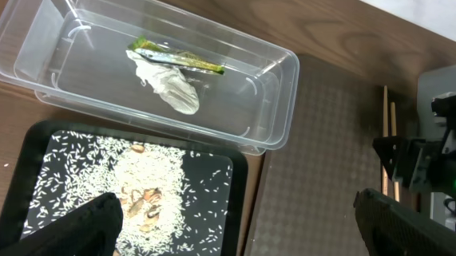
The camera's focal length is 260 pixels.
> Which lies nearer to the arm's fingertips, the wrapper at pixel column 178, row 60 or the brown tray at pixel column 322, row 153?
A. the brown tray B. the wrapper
B.
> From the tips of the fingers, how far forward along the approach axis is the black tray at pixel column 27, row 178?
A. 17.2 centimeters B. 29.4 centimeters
A.
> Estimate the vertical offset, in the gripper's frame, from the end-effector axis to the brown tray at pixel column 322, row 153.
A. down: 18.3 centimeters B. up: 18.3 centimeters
A.
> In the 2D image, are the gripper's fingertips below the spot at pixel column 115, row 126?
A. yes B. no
A.
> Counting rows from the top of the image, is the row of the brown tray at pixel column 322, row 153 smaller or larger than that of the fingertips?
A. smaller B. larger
A.
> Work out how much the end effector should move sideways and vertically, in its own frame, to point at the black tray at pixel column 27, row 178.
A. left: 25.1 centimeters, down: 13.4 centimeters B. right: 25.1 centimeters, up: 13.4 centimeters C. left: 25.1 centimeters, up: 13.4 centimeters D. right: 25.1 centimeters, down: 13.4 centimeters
A.
